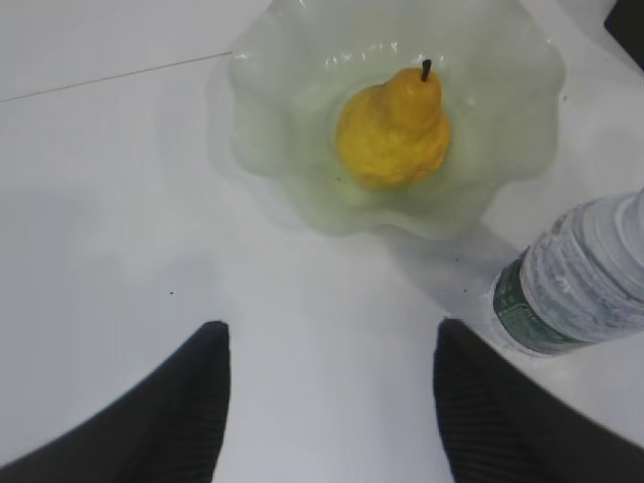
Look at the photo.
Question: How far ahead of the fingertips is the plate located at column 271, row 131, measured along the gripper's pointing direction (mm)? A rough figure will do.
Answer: 245 millimetres

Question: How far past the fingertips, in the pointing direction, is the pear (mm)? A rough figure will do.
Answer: 196 millimetres

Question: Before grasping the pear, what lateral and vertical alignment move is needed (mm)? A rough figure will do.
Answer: 38 millimetres right, then 22 millimetres up

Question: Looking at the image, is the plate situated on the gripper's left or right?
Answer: left

